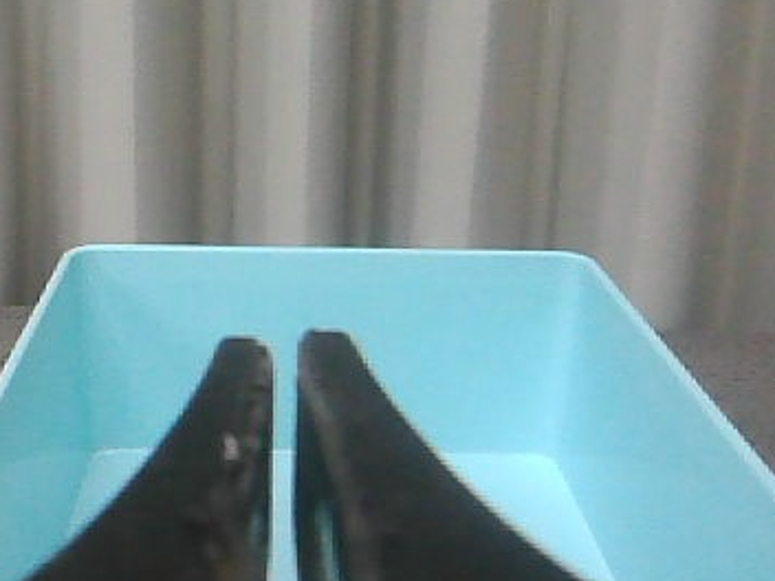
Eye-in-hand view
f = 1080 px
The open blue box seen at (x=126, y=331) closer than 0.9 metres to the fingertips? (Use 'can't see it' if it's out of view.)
Yes
